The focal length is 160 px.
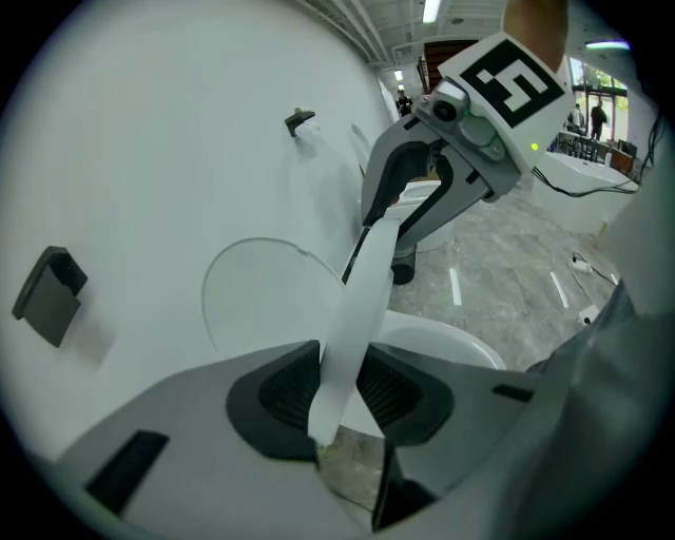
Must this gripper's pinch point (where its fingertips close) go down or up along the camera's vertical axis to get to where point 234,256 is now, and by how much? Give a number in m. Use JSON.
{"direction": "up", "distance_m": 0.072}

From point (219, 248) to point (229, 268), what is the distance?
279 mm

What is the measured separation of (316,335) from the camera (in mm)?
393

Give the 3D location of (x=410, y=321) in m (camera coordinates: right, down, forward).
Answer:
(0.241, 0.175, 0.468)

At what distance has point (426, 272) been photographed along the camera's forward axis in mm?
1017

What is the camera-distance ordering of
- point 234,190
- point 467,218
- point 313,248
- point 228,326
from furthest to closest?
1. point 467,218
2. point 313,248
3. point 234,190
4. point 228,326

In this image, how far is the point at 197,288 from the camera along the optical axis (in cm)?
39.0

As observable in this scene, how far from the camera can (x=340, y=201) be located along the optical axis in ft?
3.642

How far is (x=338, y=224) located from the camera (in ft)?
3.594

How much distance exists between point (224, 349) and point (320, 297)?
0.829 feet

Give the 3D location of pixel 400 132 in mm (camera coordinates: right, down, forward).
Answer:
(54, -114, 104)

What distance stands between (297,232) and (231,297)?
55.9 cm

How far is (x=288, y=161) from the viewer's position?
2.215ft

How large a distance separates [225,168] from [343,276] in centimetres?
96.1

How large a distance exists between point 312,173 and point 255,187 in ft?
1.335

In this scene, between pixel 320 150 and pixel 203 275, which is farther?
pixel 320 150

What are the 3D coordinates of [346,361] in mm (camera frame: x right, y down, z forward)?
(6, 54, 82)

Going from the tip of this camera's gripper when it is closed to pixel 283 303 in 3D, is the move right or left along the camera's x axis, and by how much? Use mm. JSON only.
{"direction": "left", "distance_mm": 126}

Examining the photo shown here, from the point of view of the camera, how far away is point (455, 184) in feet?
0.342

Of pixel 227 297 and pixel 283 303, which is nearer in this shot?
pixel 227 297

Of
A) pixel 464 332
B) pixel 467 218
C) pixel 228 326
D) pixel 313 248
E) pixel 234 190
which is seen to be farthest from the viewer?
pixel 467 218

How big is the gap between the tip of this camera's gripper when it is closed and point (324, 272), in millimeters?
328

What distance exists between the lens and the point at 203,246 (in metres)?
0.401

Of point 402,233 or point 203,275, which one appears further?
point 203,275

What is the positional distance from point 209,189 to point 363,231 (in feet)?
4.239

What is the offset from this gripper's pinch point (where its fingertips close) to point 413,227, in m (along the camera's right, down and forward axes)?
(0.063, -0.089, 0.023)

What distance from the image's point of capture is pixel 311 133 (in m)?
0.661
